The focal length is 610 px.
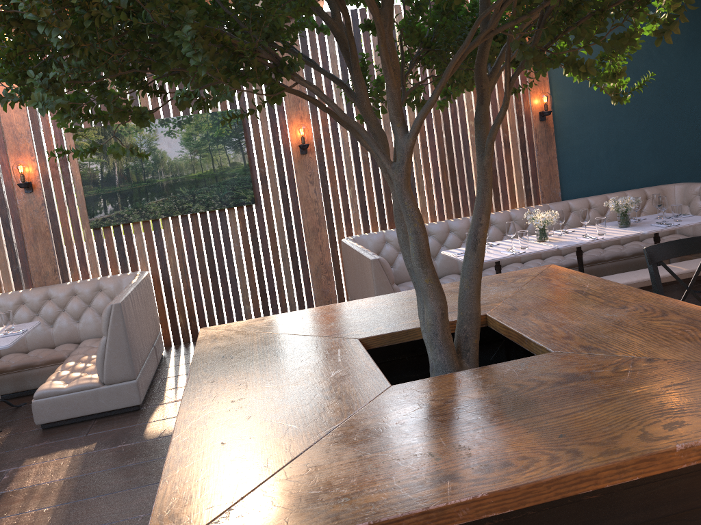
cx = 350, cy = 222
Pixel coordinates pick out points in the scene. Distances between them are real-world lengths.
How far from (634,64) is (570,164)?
4.60ft

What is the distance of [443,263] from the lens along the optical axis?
6.46 meters

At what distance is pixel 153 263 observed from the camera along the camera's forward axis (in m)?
6.24

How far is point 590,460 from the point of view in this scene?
1.23 meters

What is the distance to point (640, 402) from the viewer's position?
4.76 feet

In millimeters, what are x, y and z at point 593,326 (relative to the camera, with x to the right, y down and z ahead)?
(822, 354, 2045)

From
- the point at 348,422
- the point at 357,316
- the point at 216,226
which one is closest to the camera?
the point at 348,422

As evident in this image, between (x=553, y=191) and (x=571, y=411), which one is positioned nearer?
(x=571, y=411)

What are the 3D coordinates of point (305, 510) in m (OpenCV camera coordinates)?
(-0.09, 0.57, 1.20)

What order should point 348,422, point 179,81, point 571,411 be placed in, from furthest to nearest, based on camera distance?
1. point 179,81
2. point 348,422
3. point 571,411

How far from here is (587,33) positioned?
68.1 inches

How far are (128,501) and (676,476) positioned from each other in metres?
2.90

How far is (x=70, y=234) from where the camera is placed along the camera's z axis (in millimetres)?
6075

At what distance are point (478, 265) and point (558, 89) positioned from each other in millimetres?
5537

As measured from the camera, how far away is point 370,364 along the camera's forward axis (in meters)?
1.99

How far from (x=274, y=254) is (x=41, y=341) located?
2383 millimetres

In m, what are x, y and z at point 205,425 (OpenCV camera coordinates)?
(-0.40, 0.57, 1.68)

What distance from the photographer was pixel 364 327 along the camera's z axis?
2.42 metres

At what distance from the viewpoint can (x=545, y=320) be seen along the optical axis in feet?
7.17

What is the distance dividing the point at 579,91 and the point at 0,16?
651cm

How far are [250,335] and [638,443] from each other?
164 cm

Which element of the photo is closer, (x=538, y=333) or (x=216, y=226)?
(x=538, y=333)

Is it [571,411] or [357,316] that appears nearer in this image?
[571,411]
